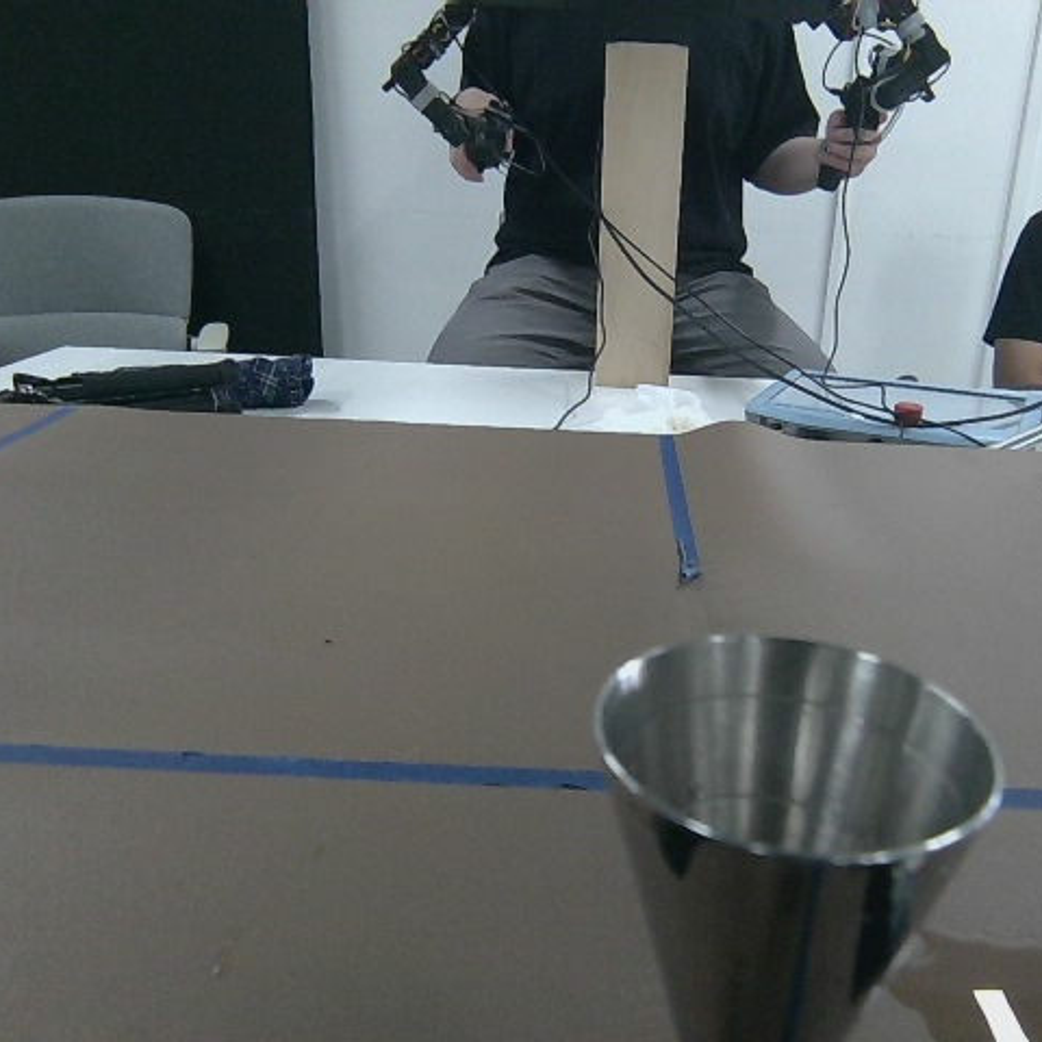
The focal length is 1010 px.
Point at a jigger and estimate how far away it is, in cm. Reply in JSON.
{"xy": [804, 791], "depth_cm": 14.4}
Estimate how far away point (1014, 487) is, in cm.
60.6
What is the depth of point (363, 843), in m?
0.277
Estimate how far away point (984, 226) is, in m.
2.485
